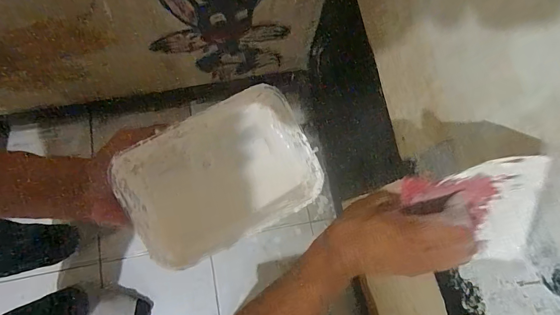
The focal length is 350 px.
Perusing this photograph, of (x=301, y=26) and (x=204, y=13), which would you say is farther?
(x=301, y=26)

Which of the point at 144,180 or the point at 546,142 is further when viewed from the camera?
the point at 144,180

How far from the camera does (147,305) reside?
0.921m

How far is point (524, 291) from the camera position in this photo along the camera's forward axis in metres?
0.337

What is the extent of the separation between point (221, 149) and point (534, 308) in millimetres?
332

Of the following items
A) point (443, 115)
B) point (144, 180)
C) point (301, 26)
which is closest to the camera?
point (144, 180)

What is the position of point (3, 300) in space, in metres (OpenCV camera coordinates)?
(-0.682, 0.353, 0.868)

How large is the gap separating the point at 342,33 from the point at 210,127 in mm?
560

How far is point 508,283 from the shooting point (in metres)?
0.356

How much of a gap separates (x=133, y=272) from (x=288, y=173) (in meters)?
0.750

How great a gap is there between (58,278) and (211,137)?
2.781ft

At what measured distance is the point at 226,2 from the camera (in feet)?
2.183

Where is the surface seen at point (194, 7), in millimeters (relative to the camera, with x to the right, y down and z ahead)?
(-161, -283, 664)

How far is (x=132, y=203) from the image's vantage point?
305 millimetres

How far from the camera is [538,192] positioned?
288 mm

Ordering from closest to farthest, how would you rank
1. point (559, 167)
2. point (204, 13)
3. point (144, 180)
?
point (559, 167) < point (144, 180) < point (204, 13)

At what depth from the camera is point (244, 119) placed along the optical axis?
1.146 ft

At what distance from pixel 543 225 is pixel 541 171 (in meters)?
0.054

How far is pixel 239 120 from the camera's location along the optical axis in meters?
0.349

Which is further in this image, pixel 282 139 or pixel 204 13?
pixel 204 13

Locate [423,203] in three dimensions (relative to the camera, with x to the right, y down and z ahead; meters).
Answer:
(0.123, 0.040, 0.302)

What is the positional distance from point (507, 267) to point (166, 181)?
1.143 feet

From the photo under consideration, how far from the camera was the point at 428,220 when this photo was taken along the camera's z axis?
27.5 centimetres
